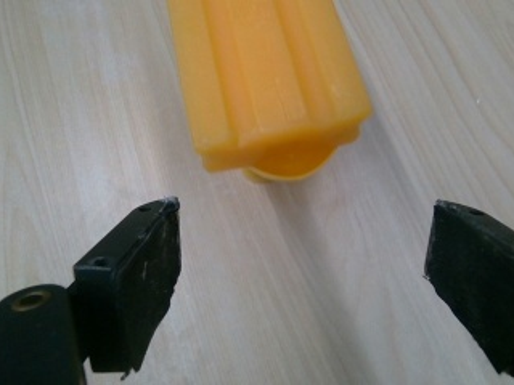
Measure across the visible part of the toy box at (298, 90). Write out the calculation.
True size ≈ 7.3 cm
Edge pixels: (182, 90), (367, 90)
Size in pixels = 367 − 182 = 185 px
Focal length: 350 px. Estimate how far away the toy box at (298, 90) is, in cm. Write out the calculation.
Depth = focal length × true size / size in pixels = 350 × 7.3 / 185 = 13.8 cm
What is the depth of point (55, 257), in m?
0.21
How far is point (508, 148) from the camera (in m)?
0.22
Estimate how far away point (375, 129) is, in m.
0.23
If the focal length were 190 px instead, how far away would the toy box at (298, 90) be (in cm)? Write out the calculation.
Depth = focal length × true size / size in pixels = 190 × 7.3 / 185 = 7.5 cm
